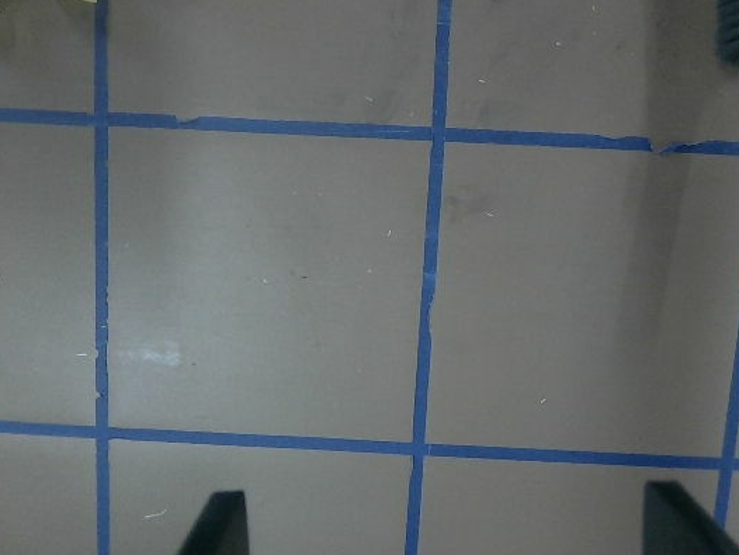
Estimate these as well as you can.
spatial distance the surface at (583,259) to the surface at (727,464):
197 mm
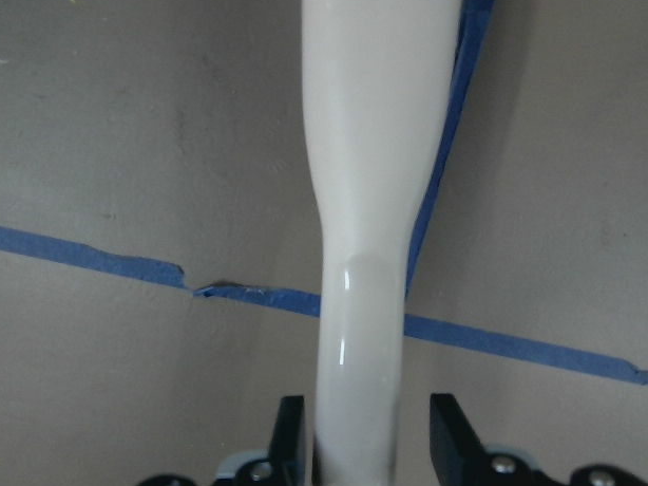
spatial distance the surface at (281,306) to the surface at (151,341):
57 mm
